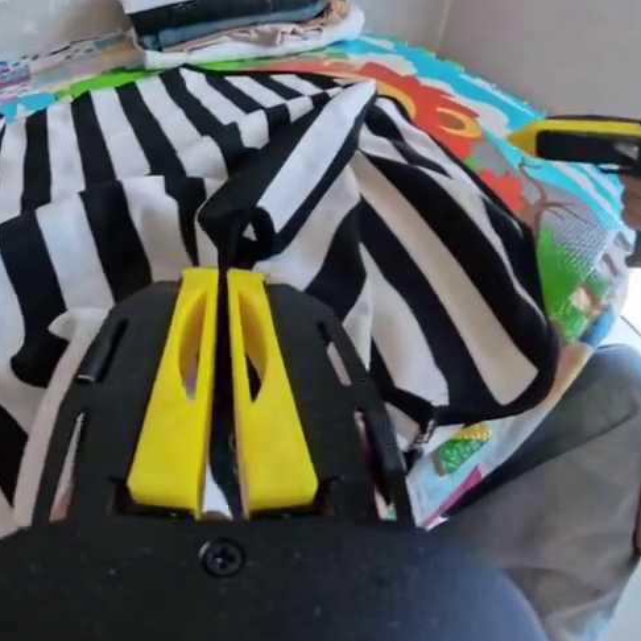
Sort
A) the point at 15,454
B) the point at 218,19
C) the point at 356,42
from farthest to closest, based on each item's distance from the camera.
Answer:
the point at 356,42
the point at 218,19
the point at 15,454

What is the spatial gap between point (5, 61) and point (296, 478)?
1.109 metres

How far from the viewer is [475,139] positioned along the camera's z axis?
0.478m

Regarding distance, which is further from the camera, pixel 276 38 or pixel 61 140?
pixel 276 38

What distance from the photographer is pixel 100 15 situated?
2.014 feet

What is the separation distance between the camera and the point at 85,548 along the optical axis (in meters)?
0.045

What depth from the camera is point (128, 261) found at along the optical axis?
257mm

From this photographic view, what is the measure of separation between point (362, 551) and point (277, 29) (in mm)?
785

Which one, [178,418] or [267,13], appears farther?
[267,13]

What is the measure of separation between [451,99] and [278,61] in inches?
12.89

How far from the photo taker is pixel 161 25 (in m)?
0.470

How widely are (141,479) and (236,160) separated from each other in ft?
1.049

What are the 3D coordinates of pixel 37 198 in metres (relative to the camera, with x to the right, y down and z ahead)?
(-0.288, -0.120, 0.292)

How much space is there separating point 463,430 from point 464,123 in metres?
0.468

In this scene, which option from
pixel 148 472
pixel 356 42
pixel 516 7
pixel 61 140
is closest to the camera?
pixel 148 472

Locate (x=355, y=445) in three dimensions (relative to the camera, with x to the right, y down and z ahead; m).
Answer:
(0.008, 0.025, 0.075)

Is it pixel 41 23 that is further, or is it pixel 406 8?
pixel 406 8

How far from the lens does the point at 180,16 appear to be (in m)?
0.469

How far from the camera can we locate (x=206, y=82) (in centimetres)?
48.6

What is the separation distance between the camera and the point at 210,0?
47.0cm

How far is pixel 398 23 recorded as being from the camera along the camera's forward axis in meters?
1.272

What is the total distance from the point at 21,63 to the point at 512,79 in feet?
6.078

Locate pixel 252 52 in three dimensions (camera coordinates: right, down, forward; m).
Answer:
(-0.108, -0.506, 0.578)
